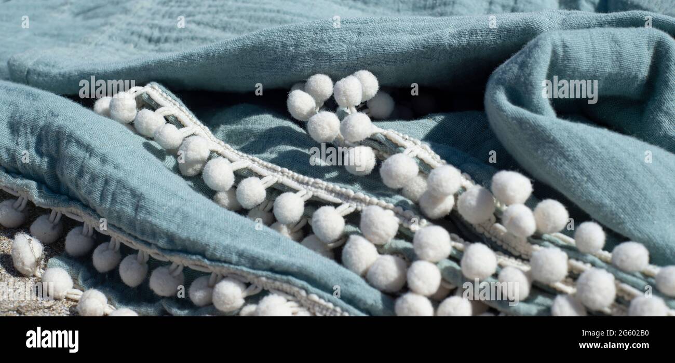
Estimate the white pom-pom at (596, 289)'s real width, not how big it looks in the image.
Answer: ~0.5 inches
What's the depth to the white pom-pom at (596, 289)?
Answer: ~11.3 inches
